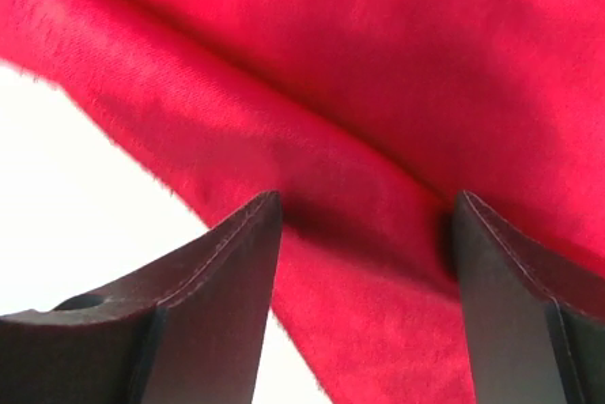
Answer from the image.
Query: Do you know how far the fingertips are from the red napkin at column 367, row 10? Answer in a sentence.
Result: I'd put it at 53 mm.
